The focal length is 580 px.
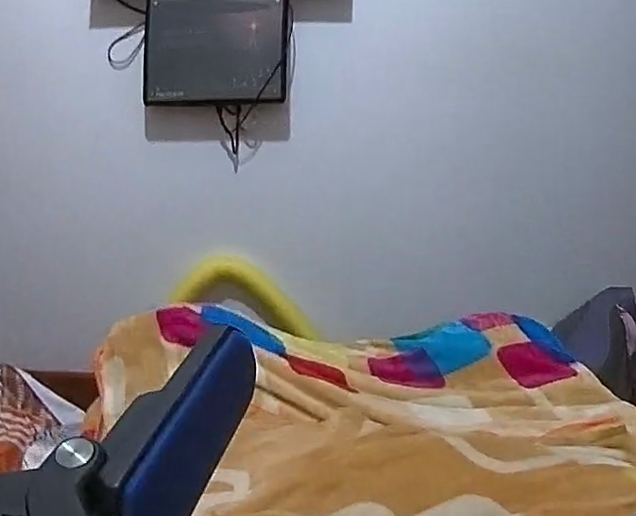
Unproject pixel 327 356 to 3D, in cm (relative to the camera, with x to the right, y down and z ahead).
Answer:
(1.1, 17.1, 100.9)

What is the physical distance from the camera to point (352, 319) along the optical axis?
173.6 cm

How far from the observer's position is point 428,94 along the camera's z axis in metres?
1.583

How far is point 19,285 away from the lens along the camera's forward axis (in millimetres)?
1649

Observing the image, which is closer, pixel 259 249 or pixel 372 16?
pixel 372 16

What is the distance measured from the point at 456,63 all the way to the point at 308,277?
751 mm

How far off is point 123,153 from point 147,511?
1.612 meters

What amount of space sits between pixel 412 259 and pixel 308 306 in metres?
0.338

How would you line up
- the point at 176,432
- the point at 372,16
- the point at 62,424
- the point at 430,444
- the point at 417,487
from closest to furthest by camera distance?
the point at 176,432 < the point at 417,487 < the point at 430,444 < the point at 62,424 < the point at 372,16

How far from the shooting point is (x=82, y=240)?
1631mm

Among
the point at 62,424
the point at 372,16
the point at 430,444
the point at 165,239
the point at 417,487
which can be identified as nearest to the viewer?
the point at 417,487

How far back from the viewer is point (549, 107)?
5.283 ft

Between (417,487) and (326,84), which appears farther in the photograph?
(326,84)

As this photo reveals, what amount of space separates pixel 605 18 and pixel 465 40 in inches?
19.16

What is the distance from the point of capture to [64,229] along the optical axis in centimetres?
161.7

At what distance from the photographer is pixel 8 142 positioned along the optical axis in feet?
5.072

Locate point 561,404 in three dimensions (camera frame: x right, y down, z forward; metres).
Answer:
(0.363, 0.238, 0.831)

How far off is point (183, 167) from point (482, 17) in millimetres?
962

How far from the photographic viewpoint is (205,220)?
1638mm

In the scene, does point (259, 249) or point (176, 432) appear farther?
point (259, 249)

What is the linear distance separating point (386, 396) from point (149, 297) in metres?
0.988

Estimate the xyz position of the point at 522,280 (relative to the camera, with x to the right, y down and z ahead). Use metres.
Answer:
(0.633, 0.077, 1.744)

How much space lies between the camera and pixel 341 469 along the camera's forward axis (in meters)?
0.577
